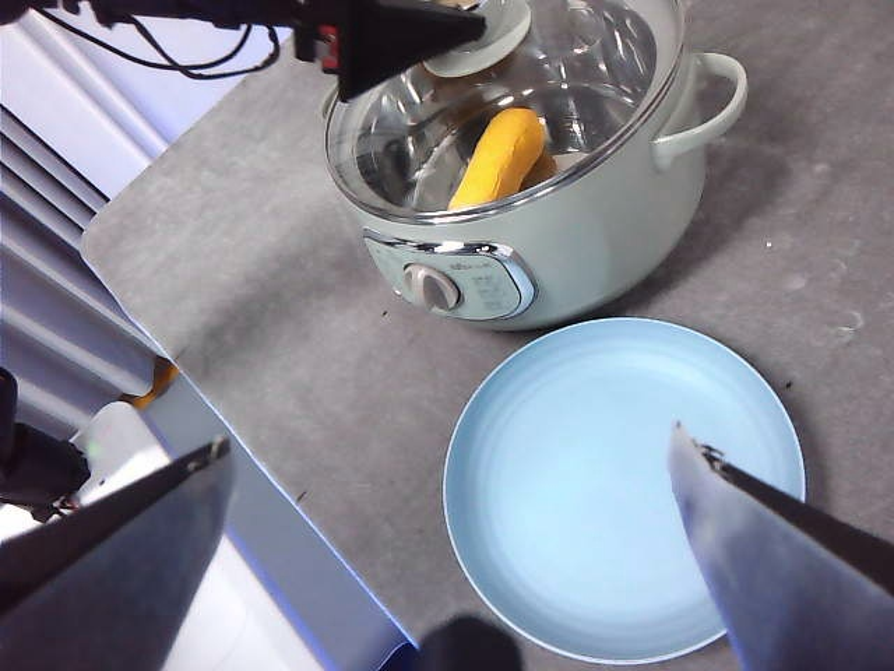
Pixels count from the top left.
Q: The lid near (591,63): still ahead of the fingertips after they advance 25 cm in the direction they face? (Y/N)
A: Y.
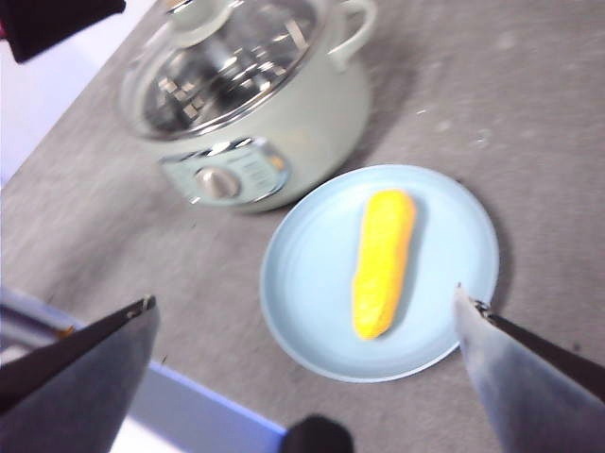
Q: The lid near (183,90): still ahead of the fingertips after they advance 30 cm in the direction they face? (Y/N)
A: Y.
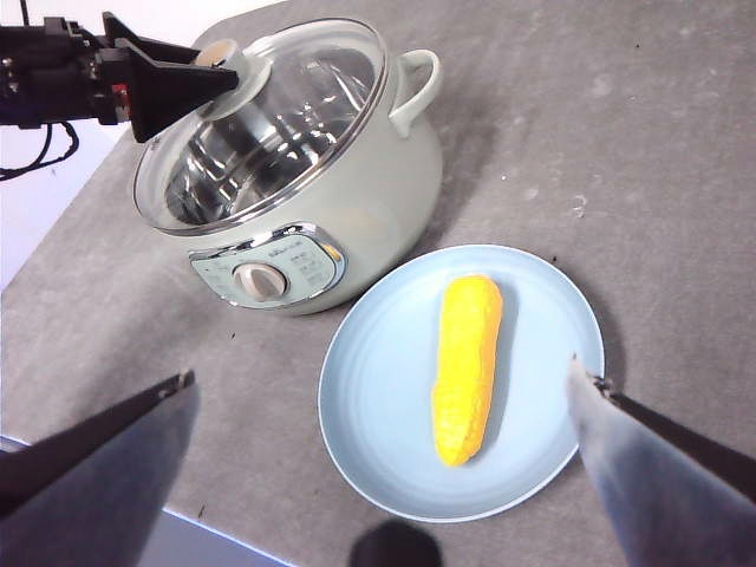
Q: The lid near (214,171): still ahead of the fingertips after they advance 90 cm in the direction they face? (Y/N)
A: N.
